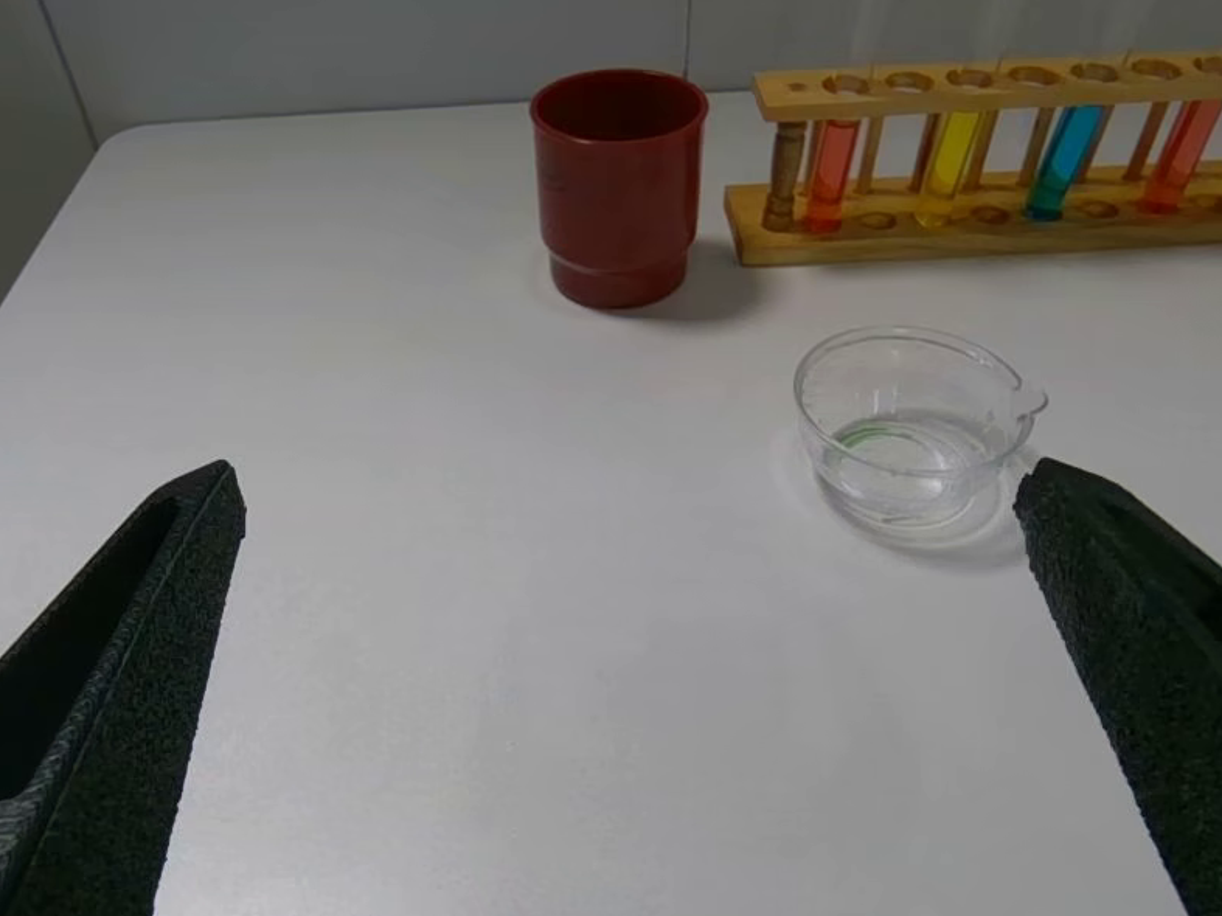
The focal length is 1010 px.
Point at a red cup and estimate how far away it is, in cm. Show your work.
Pixel: (612, 239)
Edges: (618, 70), (618, 308)
Apparent span = 308 − 70 = 238 px
True span ≈ 11.3 cm
Depth = focal length × true span ÷ apparent span = 1010 × 11.3 ÷ 238 = 48.0 cm
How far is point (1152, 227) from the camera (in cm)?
49.8
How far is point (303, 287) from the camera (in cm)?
51.7
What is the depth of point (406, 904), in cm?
28.8
